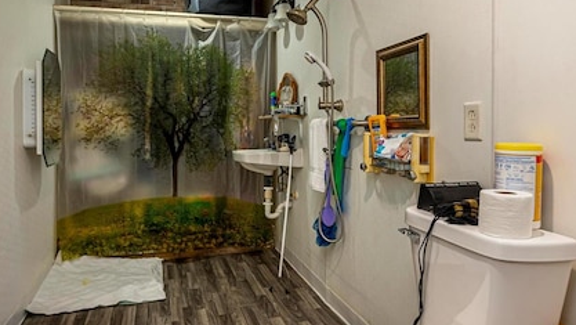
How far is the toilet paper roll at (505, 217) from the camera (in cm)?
113.8
